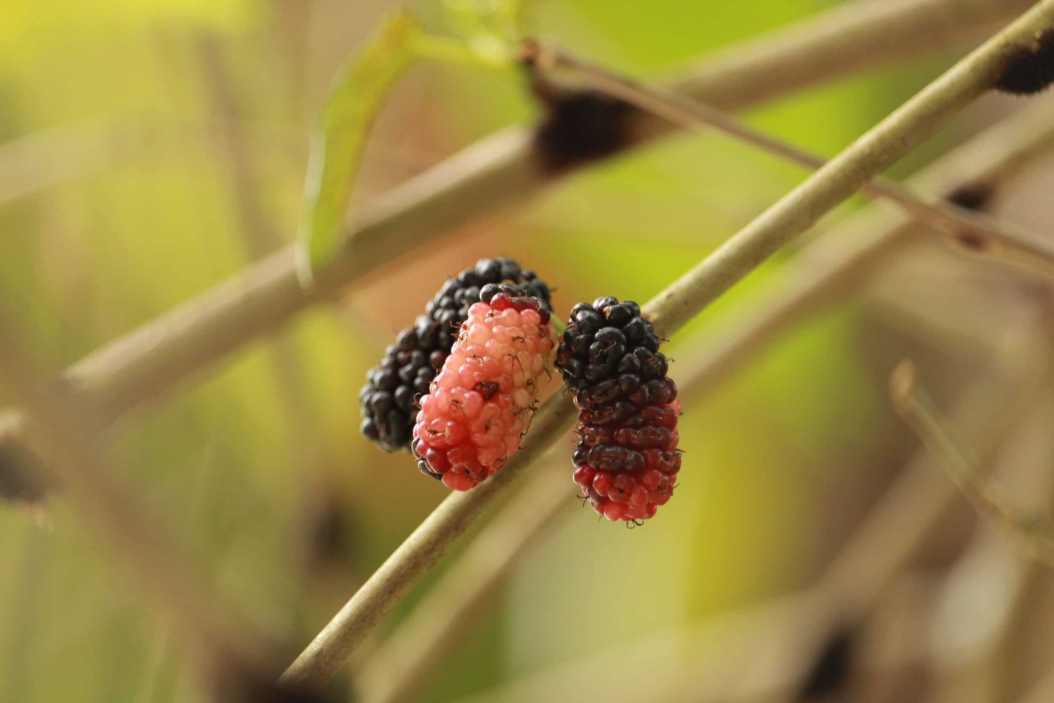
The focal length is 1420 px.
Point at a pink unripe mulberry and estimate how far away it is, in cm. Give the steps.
Pixel: (485, 390)
Opposite edges: (443, 480), (529, 297)
Size in the image = √((529 - 443)² + (480 - 297)²) = 202 px
Actual size ≈ 2.0 cm
Depth = focal length · actual size / size in the image = 1420 · 2.0 / 202 = 14.1 cm
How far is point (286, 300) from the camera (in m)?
0.215
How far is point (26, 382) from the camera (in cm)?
11.6
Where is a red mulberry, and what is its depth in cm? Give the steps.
Pixel: (620, 409)
Opposite edges: (603, 297), (637, 518)
Size in the image = √((637 - 603)² + (518 - 297)²) = 224 px
Actual size ≈ 2.2 cm
Depth = focal length · actual size / size in the image = 1420 · 2.2 / 224 = 13.9 cm
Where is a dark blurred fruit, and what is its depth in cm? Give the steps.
Pixel: (430, 351)
Opposite edges: (363, 435), (506, 258)
Size in the image = √((506 - 363)² + (435 - 258)²) = 228 px
Actual size ≈ 2.5 cm
Depth = focal length · actual size / size in the image = 1420 · 2.5 / 228 = 15.6 cm
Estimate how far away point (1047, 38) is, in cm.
14.1
